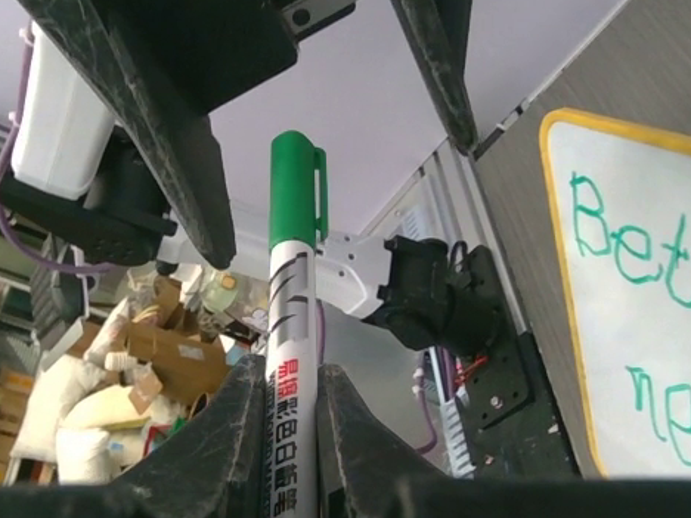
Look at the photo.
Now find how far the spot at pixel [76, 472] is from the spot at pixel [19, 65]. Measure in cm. about 289.2 cm
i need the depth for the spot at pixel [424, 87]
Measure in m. about 0.818 m
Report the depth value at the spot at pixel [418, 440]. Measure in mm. about 684 mm
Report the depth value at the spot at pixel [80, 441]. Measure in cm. about 322.1 cm
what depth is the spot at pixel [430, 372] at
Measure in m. about 0.710 m
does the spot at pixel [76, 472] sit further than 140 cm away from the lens yes
